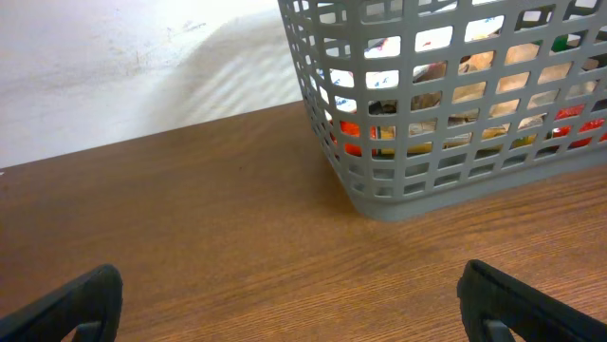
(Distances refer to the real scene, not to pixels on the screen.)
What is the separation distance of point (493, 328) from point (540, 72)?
0.231 meters

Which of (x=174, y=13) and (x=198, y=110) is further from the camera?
(x=198, y=110)

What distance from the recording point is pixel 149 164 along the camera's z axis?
0.505 metres

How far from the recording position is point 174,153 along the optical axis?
1.715ft

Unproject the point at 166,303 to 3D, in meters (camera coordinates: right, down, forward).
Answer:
(-0.131, 0.125, 0.290)

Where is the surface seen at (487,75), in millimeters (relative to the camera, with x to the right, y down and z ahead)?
(134, -71, 224)

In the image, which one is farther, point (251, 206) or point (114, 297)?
point (251, 206)

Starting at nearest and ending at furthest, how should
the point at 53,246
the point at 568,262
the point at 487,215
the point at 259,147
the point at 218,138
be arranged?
the point at 568,262
the point at 487,215
the point at 53,246
the point at 259,147
the point at 218,138

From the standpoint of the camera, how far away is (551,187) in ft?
1.097

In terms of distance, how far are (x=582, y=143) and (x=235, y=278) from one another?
380mm

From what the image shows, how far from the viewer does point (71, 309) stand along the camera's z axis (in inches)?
2.85

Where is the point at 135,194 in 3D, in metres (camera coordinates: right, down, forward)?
(-0.245, 0.032, 0.443)

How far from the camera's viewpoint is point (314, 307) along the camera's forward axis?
0.871 ft

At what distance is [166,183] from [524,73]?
1.459 ft

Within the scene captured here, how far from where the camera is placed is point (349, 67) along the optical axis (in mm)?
218

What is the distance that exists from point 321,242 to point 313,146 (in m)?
0.189

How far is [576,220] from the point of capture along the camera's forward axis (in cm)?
29.6

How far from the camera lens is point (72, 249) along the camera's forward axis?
0.369 m

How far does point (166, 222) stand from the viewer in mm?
383

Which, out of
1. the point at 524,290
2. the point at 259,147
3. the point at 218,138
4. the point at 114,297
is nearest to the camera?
the point at 524,290

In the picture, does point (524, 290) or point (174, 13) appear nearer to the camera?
point (524, 290)

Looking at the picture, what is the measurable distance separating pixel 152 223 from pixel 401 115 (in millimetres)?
324

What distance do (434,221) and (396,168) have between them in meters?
0.091
